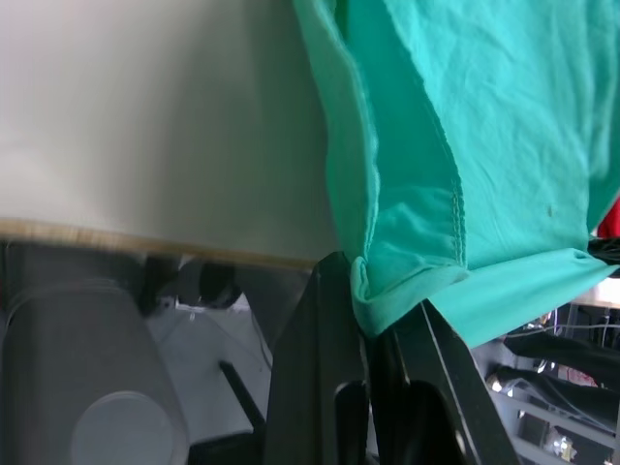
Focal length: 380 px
From this vantage point, how far off is the hem at <407, 282> in centimeters? Digits only.
=> 7.0
Which is at less depth: pixel <194, 84> or pixel <400, 434>?
=> pixel <400, 434>
Estimate the distance from the camera to pixel <483, 385>. Report lengths in centimeters. Digits only.
=> 6.1
